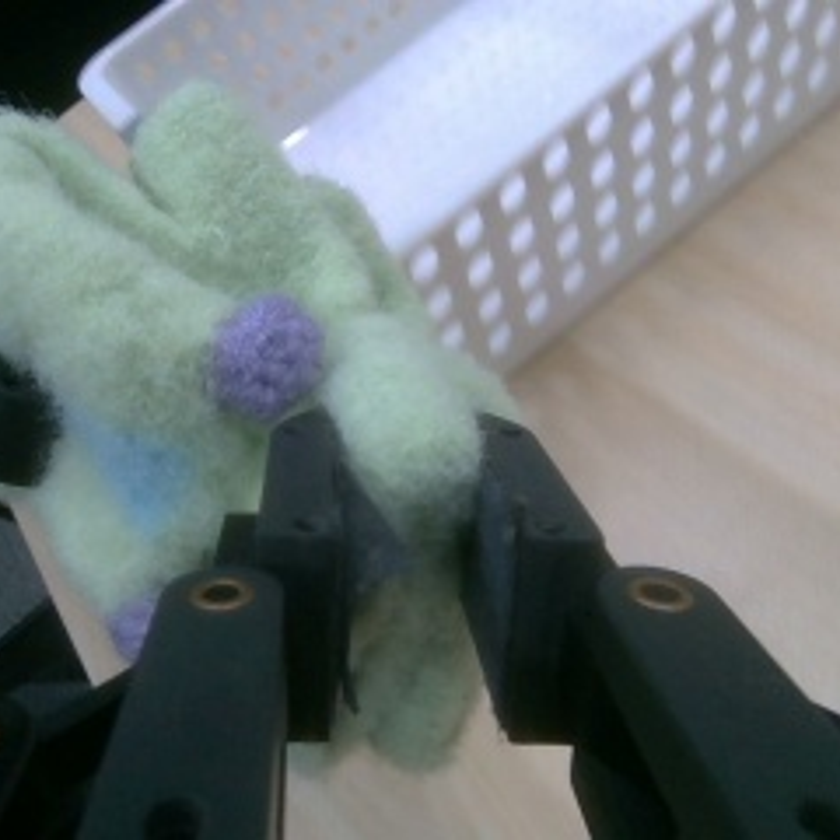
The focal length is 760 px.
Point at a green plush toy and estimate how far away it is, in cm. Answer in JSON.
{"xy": [194, 295], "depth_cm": 9.8}
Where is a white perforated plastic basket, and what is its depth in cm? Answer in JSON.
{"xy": [390, 78], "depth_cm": 36.9}
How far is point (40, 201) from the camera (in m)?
0.116
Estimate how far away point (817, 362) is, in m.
0.212
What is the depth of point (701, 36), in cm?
19.3
